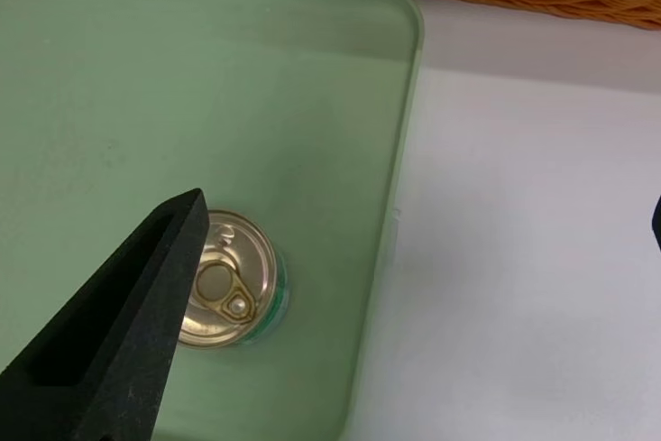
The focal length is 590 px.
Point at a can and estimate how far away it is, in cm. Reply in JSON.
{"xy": [239, 298], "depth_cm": 27.1}
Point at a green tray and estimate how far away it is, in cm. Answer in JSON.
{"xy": [38, 88], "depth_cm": 35.1}
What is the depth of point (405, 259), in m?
0.304
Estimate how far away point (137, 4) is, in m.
0.360
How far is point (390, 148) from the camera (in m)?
0.319
